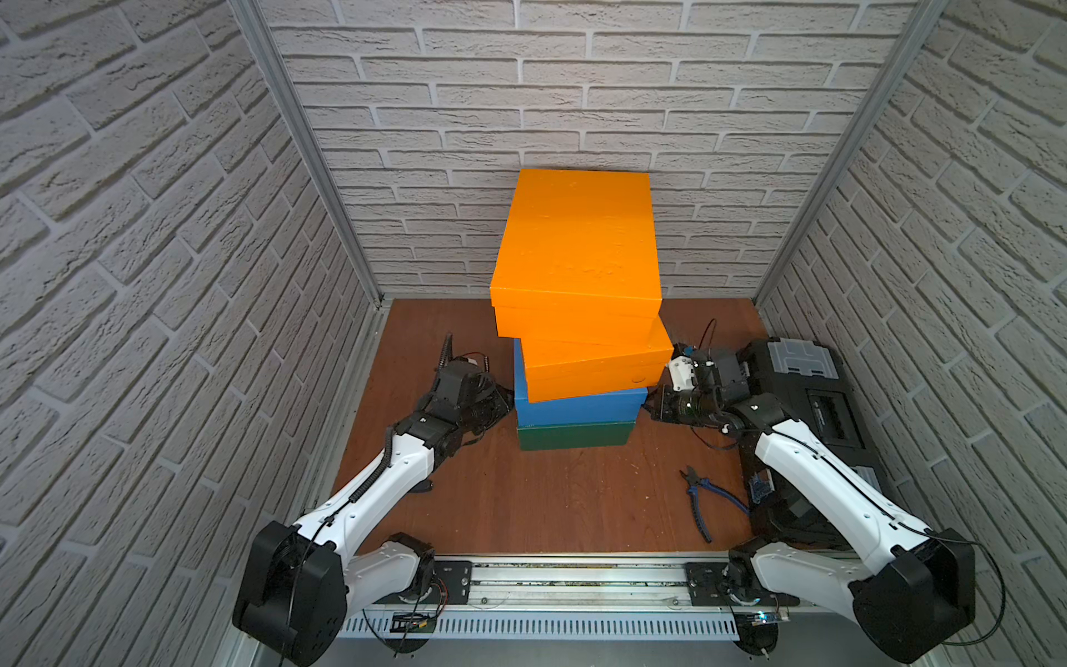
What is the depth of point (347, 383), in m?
1.09
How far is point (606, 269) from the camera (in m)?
0.61
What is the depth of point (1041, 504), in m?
0.55
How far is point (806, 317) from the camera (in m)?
1.06
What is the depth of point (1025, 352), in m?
0.57
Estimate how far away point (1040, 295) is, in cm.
54.7
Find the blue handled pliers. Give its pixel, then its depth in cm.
(694, 481), 87.2 cm
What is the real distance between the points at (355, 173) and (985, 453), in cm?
131.9
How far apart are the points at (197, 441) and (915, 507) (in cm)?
123.9
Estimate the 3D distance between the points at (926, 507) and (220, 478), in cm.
123.4
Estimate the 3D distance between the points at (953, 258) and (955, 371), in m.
0.19
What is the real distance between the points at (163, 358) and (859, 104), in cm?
133.1
